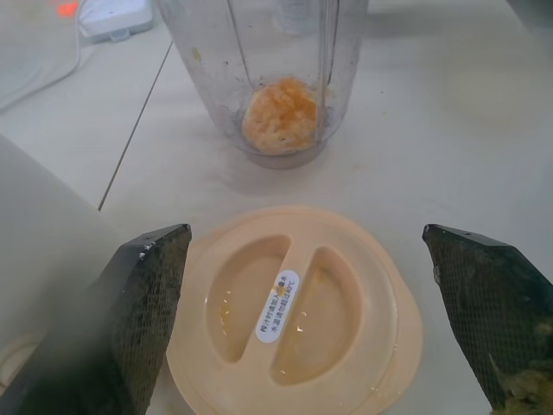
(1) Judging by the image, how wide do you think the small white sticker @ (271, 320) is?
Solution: about 11 millimeters
